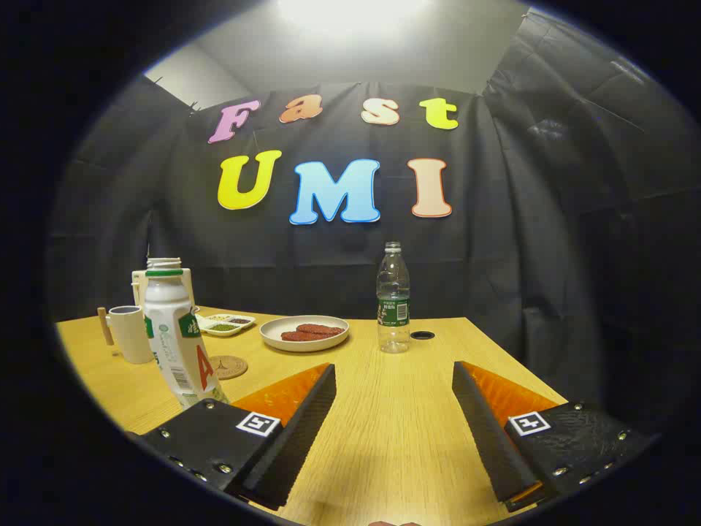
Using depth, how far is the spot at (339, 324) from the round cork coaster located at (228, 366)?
30.5 cm
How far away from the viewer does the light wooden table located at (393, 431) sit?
17.7 cm
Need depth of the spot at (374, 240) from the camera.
90.4 cm
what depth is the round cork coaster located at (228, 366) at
33.0 cm
